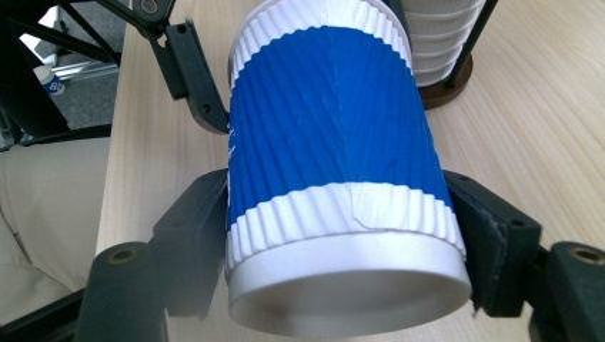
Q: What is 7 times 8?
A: 7 times 8 is 56.
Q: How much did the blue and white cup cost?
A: Can't tell from the photo.
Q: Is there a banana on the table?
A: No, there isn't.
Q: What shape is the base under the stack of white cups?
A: Round.
Q: In three-dimensional space, how far apart are the point at (410,304) and the cup located at (328,120)?
A: ~4.9 cm.
Q: What distance is the cup located at (328,120) from the camera at?
A: ~7.2 cm.
